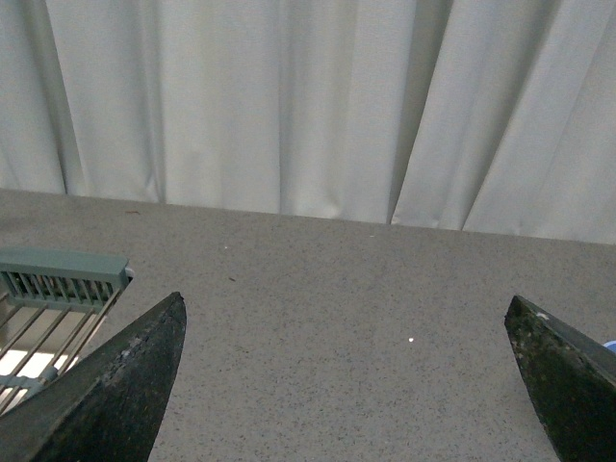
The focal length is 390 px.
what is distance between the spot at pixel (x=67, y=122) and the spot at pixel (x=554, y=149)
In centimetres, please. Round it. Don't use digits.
seventy-eight centimetres
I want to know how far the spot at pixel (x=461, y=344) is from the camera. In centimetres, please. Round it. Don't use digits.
forty-six centimetres
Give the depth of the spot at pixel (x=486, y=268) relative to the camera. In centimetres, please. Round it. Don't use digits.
fifty-nine centimetres
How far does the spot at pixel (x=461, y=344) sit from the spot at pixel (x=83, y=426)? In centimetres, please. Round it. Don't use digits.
forty-seven centimetres
